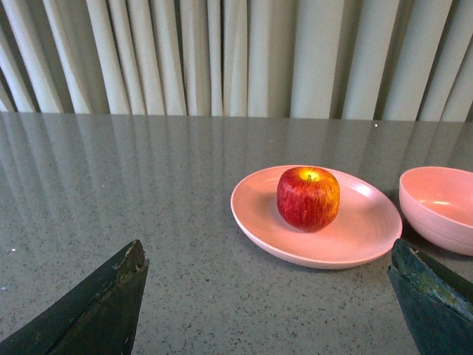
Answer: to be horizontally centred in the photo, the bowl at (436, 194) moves left.
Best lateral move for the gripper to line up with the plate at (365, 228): right.
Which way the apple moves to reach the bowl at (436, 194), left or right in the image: right.
